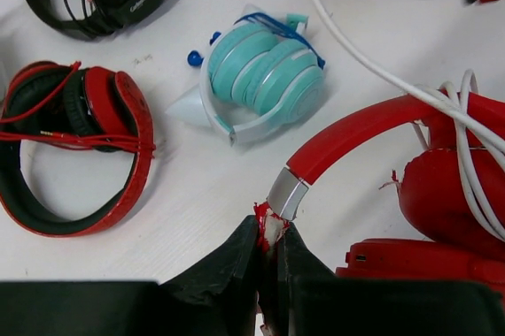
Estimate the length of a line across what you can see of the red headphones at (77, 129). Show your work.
Actual size ≈ 17.7 cm
Endpoints: (77, 63), (77, 235)
Apparent size = 235 − 63 = 172 px
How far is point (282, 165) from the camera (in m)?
0.386
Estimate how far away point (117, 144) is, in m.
0.336
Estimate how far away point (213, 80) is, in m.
0.353
